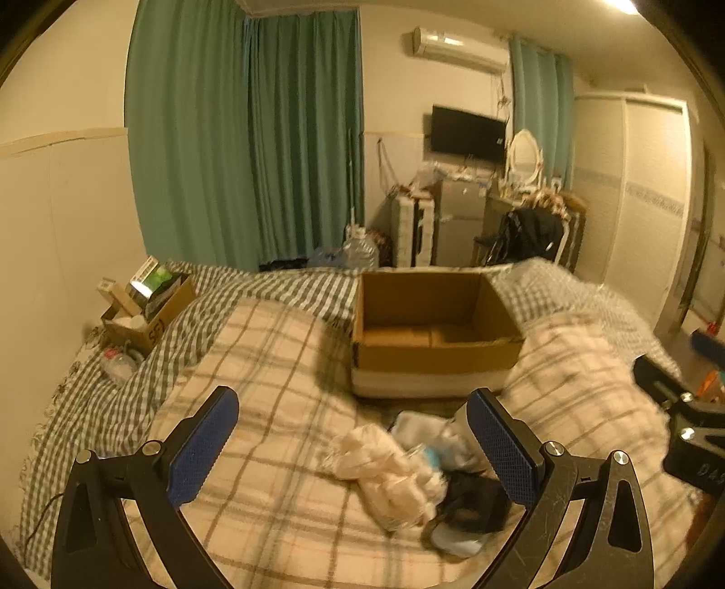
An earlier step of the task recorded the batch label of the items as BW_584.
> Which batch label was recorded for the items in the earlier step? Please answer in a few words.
Batch label BW_584
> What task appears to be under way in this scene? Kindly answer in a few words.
Apparently placing items into a box
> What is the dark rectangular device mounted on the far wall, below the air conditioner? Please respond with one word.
Television
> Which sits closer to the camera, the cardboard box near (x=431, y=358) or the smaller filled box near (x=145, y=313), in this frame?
cardboard box
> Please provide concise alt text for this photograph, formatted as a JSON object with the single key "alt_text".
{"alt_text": "Wide-angle view from between gripper jaws of a bedroom, with an open box and a pile of crumpled items on a plaid-covered bed."}
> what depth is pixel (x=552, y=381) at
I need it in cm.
30.7
